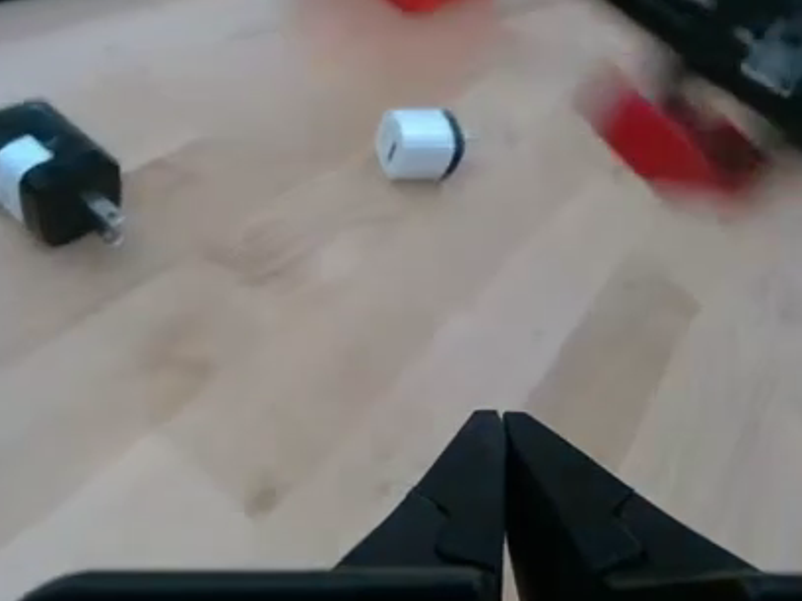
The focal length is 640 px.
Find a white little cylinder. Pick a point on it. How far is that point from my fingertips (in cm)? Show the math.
Where the fingertips would meet: at (498, 434), depth: about 11.0 cm
White little cylinder: at (424, 142), depth: about 30.3 cm
Ahead = object depth - fingertip depth = 30.3 - 11.0 = 19.3 cm
Right of the fingertips: about -1.7 cm
Down from the fingertips: about -10.4 cm
Straight-line distance = sqrt(ahead^2 + right^2 + down^2) = sqrt(19.3^2 + (-1.7)^2 + (-10.4)^2) = 22.0 cm
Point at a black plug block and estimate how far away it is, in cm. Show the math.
Position in the image: (42, 168)
Edge pixels: (12, 217), (83, 133)
Apparent size = sqrt((83 - 12)^2 + (217 - 133)^2) = 110 px
Real size: about 3.8 cm
Depth = focal length * real size / apparent size = 640 * 3.8 / 110 = 22.1 cm
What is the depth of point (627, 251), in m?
0.360
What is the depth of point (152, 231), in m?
0.250
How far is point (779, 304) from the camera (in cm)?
38.6
